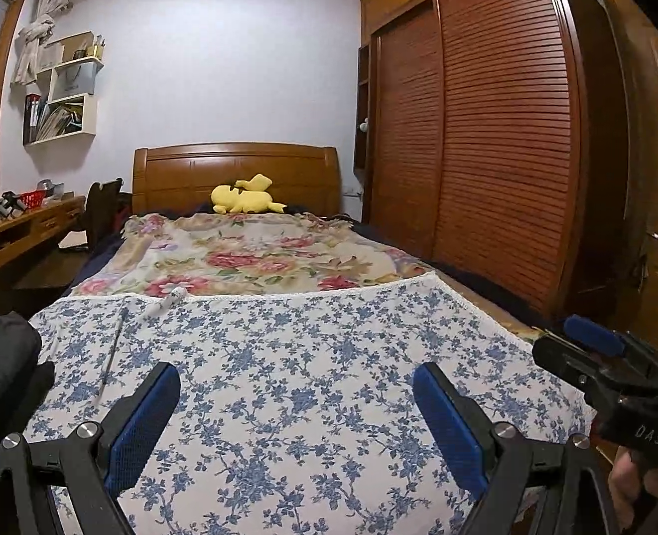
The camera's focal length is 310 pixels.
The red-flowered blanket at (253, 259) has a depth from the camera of 119.4 cm.
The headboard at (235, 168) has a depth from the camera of 184.8 cm.
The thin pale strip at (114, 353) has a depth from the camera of 50.3 cm.
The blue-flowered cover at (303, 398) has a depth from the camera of 49.1 cm.
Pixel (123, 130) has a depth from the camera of 156.8 cm.
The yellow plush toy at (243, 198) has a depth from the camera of 175.2 cm.
